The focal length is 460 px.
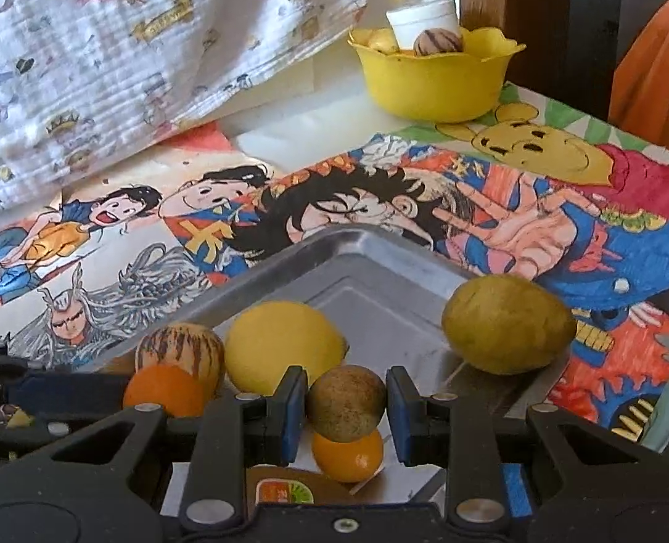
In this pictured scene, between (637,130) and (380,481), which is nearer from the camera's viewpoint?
(380,481)

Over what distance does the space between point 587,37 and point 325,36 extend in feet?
1.581

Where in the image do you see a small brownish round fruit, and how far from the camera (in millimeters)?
(346, 402), 125 millimeters

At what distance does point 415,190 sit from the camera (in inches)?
16.48

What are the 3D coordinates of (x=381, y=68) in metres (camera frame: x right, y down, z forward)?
(0.053, -0.232, 0.491)

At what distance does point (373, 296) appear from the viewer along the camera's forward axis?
12.21 inches

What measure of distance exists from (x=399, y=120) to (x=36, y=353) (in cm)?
46.8

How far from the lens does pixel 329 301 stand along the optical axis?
1.016 feet

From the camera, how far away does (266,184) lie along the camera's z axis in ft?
1.471

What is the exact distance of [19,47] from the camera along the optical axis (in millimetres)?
316

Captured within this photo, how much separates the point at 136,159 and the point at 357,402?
0.467 meters

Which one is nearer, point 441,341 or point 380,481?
point 380,481

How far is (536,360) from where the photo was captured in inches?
8.57

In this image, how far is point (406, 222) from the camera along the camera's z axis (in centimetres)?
37.7

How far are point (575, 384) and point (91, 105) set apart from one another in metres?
0.472

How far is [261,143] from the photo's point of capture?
53.1cm

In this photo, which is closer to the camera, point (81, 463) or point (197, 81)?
point (81, 463)

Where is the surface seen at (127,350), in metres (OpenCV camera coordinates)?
(-0.130, 0.049, 0.267)
